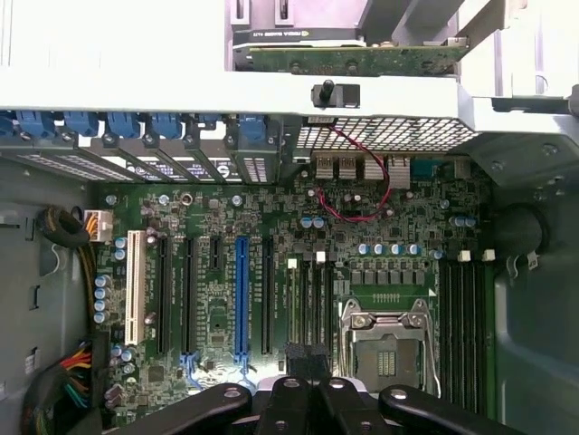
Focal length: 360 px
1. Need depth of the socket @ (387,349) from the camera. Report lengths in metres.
around 0.287 m
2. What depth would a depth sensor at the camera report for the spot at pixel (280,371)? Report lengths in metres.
around 0.283 m
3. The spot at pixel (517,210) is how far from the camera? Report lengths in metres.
around 0.267 m
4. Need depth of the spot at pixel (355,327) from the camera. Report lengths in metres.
around 0.285 m
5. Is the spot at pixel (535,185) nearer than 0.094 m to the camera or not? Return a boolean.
false
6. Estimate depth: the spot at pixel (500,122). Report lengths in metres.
around 0.162 m
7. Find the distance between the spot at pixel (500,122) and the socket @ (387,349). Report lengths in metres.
around 0.195 m
